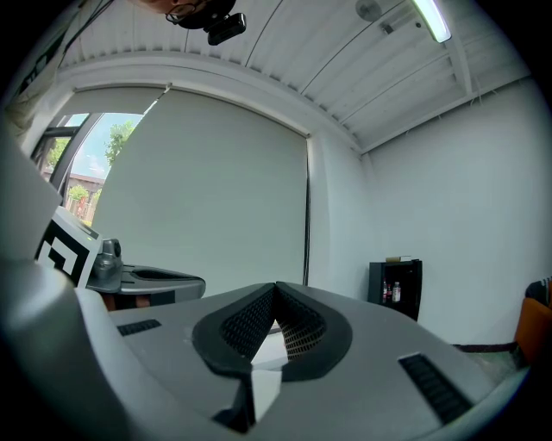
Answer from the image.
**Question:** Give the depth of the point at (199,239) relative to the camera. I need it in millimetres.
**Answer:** ~798 mm

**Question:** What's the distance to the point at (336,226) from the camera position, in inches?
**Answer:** ~43.8 in

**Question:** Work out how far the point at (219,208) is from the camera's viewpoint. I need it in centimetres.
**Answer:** ~90.0 cm

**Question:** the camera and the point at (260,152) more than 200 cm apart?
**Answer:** no

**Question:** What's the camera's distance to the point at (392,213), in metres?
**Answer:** ~1.357 m

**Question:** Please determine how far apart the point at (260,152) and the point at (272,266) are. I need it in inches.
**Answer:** ~40.7 in

